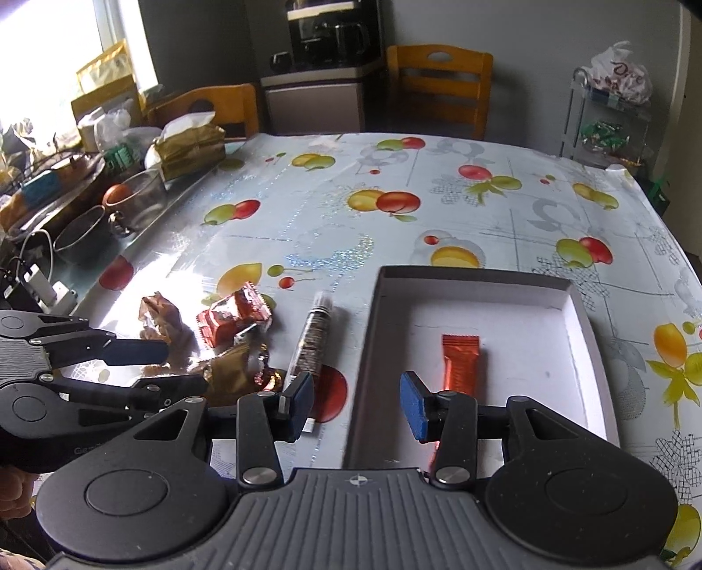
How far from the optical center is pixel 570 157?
3.468ft

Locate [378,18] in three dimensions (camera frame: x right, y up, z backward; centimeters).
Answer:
(8.6, 116.5, -97.8)

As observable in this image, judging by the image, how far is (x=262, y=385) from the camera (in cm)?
25.4

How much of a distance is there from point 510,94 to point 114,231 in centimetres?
146.4

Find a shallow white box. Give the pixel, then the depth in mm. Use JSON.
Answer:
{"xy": [579, 316], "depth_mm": 248}

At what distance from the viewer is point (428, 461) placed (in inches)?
8.33

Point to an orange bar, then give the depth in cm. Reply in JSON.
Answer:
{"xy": [459, 364], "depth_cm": 24.9}

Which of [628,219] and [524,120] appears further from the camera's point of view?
[524,120]

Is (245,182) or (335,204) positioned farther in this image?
(245,182)

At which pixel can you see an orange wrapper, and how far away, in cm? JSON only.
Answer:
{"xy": [233, 318], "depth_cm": 29.7}

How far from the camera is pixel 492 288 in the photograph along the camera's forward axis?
0.291 m

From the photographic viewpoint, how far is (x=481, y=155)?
0.525 metres

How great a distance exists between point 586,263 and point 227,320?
413 mm

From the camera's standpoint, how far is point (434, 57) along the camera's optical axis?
1.040 metres

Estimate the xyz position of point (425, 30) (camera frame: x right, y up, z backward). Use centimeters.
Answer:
(28.0, 112.4, -99.4)

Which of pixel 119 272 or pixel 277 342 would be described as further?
pixel 119 272

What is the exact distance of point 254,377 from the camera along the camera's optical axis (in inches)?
10.12

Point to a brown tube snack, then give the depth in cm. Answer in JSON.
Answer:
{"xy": [314, 338], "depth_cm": 27.9}

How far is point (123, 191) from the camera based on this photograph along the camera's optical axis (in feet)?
1.582

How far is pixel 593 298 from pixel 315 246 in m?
0.331

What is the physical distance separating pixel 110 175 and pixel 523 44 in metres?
1.489
